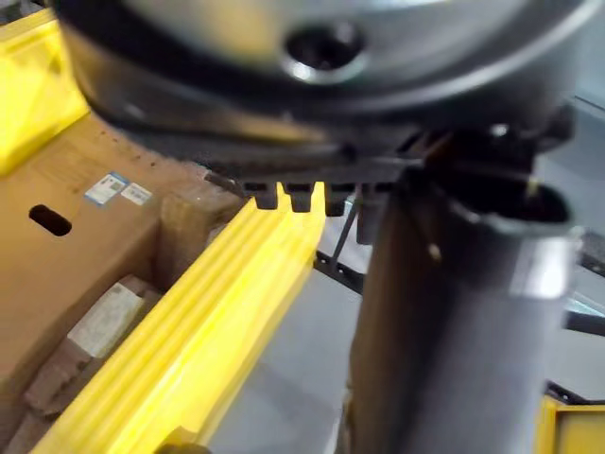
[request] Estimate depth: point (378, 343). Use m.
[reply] 0.051 metres
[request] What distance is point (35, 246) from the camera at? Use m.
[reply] 0.441 metres
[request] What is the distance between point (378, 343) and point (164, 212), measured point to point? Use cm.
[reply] 50.4 centimetres
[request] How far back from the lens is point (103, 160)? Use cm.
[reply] 52.8 centimetres
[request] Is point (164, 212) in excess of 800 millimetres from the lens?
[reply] No
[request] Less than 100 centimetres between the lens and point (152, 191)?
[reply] Yes
